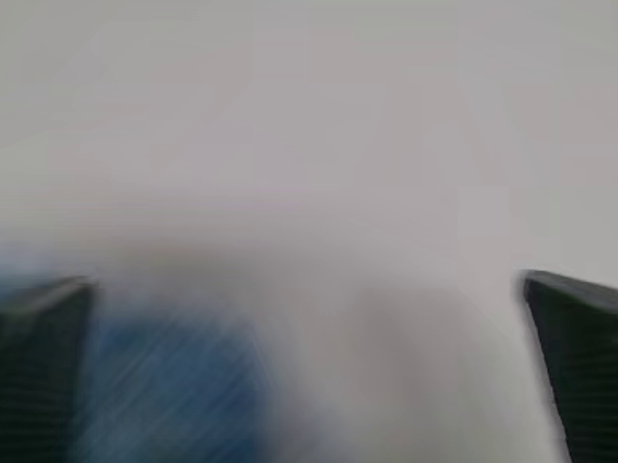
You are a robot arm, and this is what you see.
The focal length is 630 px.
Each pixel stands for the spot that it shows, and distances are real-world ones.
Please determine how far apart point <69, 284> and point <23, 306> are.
1.3 cm
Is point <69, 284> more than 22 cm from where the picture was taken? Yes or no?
no
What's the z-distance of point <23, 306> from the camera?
7.6 cm
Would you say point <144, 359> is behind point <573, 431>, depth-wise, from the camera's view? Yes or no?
yes
